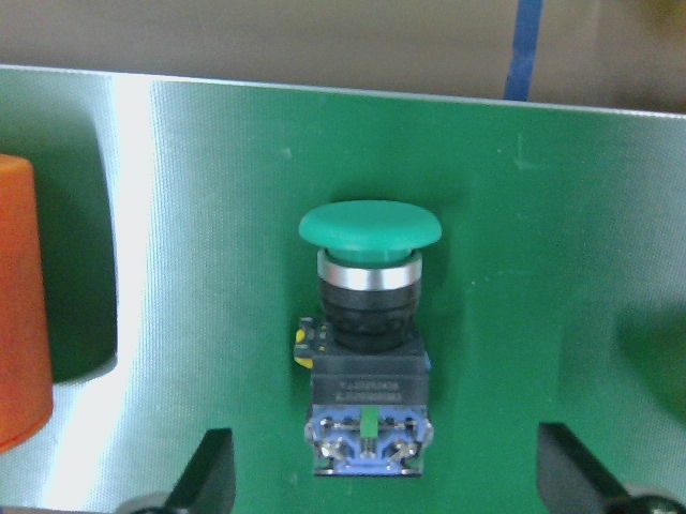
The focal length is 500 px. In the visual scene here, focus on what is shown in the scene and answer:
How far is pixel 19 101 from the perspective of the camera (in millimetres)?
146

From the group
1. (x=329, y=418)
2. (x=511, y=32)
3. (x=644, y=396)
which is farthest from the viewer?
(x=511, y=32)

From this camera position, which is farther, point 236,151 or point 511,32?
point 511,32

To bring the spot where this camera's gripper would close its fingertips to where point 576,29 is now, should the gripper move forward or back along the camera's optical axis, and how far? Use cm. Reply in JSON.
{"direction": "forward", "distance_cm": 4.3}

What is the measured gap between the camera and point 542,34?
20.4 centimetres

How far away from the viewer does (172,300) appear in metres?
0.16

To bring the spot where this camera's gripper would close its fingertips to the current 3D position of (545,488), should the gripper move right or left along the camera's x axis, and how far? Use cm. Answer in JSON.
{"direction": "right", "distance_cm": 4.5}

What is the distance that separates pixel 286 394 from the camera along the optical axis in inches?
6.57

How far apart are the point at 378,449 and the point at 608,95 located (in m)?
0.17

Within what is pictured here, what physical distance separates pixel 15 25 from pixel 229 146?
13.5 centimetres

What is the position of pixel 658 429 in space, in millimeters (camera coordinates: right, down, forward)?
(106, 59, 168)

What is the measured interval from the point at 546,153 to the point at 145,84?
0.12m

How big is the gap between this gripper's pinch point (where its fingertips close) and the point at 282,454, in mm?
37

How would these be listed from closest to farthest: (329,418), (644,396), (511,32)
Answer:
(329,418) → (644,396) → (511,32)

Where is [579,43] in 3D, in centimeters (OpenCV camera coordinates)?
(9.6, -8.8, 20.4)

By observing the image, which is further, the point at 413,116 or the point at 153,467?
the point at 153,467

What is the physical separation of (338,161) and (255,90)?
0.102 ft

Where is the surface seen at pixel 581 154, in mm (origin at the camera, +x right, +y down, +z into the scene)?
(70, -30, 147)

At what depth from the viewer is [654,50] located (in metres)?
0.20

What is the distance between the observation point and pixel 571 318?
0.521ft

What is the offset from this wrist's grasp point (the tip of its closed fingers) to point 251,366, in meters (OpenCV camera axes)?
(-0.043, -0.021, 0.005)

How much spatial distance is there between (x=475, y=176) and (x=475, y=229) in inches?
0.64

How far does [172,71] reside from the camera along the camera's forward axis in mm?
209

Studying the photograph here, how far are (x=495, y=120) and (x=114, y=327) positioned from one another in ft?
0.45

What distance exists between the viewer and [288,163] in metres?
0.15

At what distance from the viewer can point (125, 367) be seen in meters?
0.17

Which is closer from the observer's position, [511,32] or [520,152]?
[520,152]
